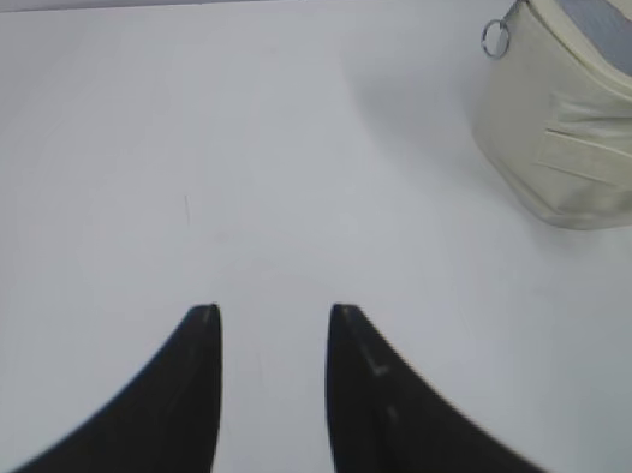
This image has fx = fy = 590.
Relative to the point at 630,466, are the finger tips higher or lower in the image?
The finger tips are higher in the image.
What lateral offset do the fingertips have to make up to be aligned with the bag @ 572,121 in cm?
To be in line with the bag @ 572,121, the fingertips should slide 20.1 centimeters to the right.
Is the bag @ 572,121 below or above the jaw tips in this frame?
The bag @ 572,121 appears above the jaw tips in the frame.
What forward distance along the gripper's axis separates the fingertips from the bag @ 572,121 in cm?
The approach depth from the fingertips to the bag @ 572,121 is about 28.3 centimeters.
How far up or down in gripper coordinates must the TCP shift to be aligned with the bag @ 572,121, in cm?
The TCP, moving up or down in the gripper's own frame to center on the bag @ 572,121, needs to go 2.6 centimeters down.
